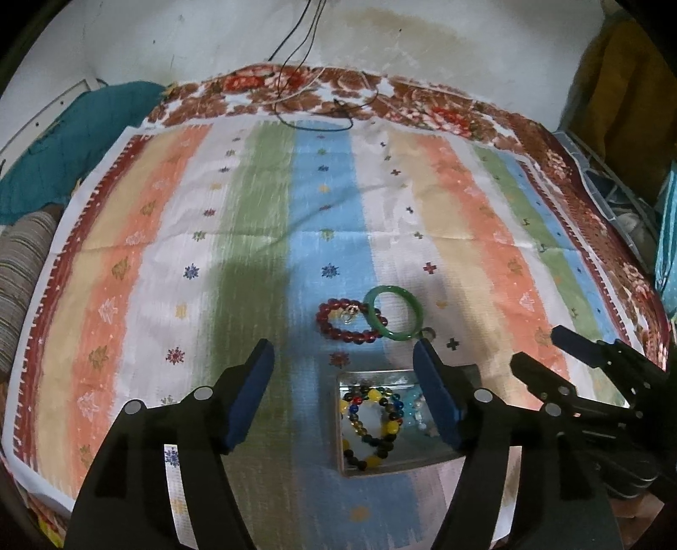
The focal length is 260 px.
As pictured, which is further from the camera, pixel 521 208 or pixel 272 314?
pixel 521 208

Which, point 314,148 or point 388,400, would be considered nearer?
point 388,400

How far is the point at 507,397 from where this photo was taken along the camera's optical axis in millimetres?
262

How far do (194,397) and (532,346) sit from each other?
42.4 centimetres

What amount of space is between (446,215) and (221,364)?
0.42m

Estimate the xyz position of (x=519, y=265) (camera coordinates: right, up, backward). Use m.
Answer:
(0.324, 0.025, -0.400)

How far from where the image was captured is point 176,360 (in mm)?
235

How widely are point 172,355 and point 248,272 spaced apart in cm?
14.2

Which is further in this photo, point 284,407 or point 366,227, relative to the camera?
point 366,227

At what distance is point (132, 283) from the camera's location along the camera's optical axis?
0.27 meters

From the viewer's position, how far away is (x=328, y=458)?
0.691 ft

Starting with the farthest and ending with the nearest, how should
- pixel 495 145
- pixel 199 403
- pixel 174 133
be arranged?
1. pixel 495 145
2. pixel 174 133
3. pixel 199 403

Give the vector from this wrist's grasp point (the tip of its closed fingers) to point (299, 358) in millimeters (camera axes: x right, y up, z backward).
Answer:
(-46, -50, -137)

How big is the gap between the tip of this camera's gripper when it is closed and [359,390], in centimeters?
14.4

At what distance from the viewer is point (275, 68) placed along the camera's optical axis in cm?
64.3

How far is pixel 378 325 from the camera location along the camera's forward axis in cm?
30.1

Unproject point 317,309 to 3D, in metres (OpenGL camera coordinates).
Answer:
(-0.030, -0.036, -0.305)

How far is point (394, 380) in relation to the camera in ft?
0.80

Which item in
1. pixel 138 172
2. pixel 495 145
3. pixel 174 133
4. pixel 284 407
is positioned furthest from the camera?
pixel 495 145

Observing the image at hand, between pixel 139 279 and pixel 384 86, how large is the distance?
0.85m

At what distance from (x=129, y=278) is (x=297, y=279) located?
24.8 centimetres

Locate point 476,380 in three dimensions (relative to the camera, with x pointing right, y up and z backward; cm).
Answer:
(13.1, -10.0, -21.8)

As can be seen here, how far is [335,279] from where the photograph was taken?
33.1 cm

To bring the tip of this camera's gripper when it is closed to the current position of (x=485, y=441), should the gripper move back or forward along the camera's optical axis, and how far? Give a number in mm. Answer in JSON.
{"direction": "back", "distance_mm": 76}

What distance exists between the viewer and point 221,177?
41.0 centimetres

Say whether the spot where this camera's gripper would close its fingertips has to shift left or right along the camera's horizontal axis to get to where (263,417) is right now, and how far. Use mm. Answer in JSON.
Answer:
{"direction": "left", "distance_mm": 78}

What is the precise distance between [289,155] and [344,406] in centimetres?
44.7
